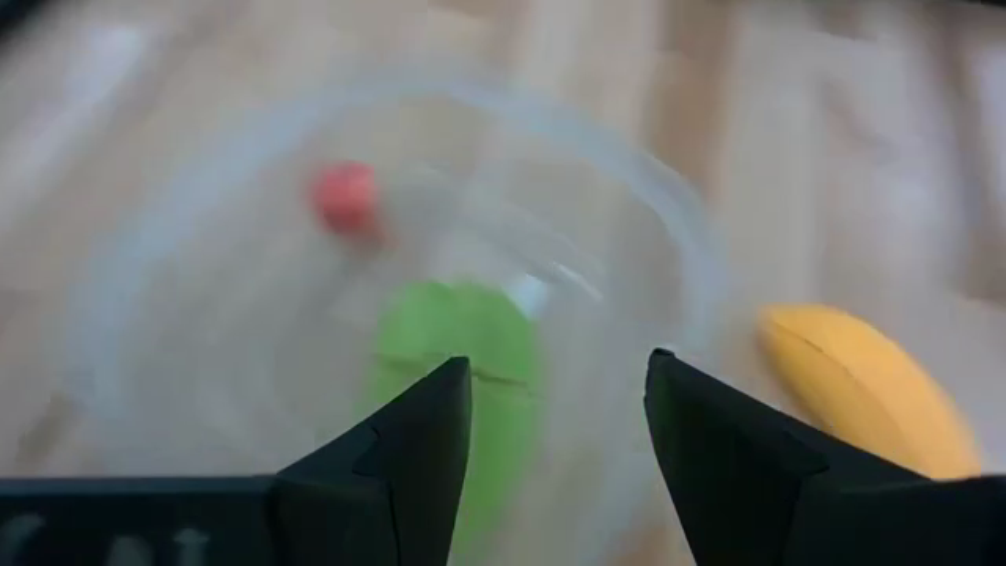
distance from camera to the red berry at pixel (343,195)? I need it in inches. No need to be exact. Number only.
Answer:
8
